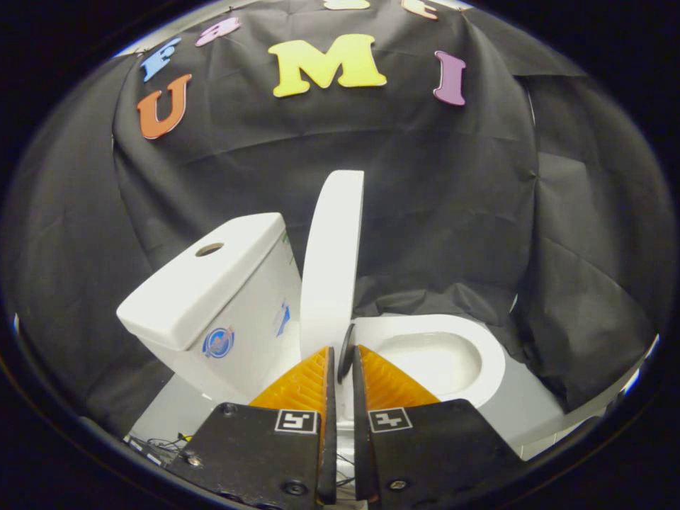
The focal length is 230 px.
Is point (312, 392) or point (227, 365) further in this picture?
point (227, 365)

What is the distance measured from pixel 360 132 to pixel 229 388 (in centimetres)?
85.3

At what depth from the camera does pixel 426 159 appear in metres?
0.731

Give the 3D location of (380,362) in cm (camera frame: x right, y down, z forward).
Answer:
(2.3, 7.0, 11.6)

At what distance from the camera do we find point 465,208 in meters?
0.819

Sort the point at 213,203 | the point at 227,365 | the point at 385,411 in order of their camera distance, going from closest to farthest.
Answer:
the point at 385,411, the point at 227,365, the point at 213,203

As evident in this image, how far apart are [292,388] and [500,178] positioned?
0.974 metres

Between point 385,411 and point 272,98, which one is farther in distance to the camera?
point 272,98

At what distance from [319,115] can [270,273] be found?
2.086ft

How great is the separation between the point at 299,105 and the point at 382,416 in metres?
0.863

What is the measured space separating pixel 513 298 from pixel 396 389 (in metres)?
1.127

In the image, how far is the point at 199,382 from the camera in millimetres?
220

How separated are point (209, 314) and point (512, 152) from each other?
1036mm

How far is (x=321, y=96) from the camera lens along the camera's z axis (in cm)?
58.2

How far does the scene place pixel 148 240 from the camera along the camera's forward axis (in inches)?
32.21

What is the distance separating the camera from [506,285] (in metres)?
0.866

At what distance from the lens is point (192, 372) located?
20.2 centimetres

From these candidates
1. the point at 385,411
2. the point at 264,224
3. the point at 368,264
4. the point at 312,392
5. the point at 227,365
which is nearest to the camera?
the point at 385,411

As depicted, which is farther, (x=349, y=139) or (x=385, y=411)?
(x=349, y=139)

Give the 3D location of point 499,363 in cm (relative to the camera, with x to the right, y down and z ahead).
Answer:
(35.3, 27.7, 35.5)

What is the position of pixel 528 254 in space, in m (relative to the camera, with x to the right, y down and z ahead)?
(0.817, -0.005, 0.739)

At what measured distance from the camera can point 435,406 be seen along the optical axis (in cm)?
6.2

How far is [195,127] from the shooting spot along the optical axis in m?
0.609
